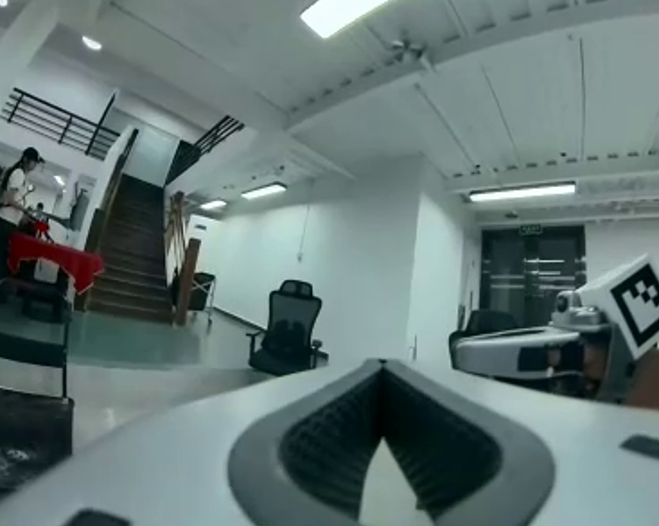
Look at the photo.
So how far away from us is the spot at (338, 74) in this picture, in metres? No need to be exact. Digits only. 1.91
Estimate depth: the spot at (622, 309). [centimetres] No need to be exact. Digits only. 13
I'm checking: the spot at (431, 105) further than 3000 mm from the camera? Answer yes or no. no
